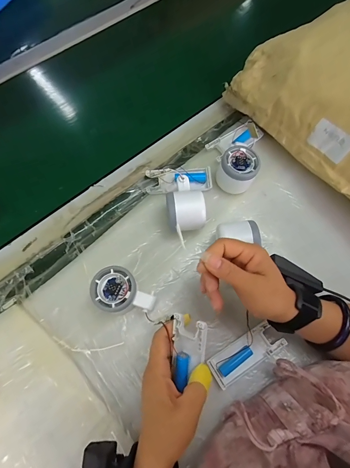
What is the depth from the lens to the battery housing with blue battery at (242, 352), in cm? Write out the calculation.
Edge pixels: (218, 385), (283, 338)
True span parallel to the image plane ≈ 10.7 cm
Span in the image = √((283 - 218)² + (385 - 338)²) = 80 px
Focal length ≈ 270 px
Distance = focal length · true span / span in the image = 270 · 10.7 / 80 = 36.1 cm
